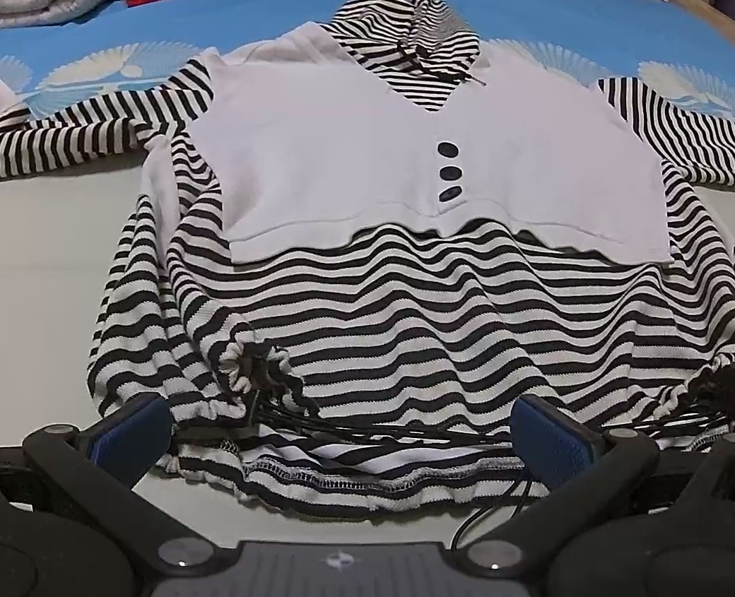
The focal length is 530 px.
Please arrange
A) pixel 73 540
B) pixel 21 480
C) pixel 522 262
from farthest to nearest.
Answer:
pixel 522 262 > pixel 21 480 > pixel 73 540

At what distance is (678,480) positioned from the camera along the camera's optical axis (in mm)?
81

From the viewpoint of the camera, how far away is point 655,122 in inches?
20.98

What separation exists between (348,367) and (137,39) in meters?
0.703

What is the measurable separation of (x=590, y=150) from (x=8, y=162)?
0.595 metres

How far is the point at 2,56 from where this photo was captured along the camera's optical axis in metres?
0.700

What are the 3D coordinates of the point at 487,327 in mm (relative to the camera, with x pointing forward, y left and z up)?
(306, -71, -17)

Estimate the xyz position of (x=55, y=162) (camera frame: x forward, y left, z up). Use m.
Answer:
(0.444, 0.308, 0.131)

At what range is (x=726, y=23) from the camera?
0.920m

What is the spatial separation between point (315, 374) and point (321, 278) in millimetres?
73

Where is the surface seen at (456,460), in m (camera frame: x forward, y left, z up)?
(0.246, -0.044, -0.079)

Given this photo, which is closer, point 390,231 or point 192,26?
point 390,231

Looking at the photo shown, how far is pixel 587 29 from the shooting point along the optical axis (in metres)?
0.808

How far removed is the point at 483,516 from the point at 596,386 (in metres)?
0.098

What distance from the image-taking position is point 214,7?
2.654 ft

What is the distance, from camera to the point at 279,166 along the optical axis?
43.3 centimetres

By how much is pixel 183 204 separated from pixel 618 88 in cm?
53.0

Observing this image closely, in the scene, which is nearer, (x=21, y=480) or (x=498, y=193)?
(x=21, y=480)

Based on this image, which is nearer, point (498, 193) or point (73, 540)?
point (73, 540)

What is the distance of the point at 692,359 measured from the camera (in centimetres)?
28.9

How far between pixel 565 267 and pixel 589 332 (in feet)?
0.209

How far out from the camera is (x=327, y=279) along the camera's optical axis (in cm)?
33.4

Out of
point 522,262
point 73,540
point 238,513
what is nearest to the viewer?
point 73,540
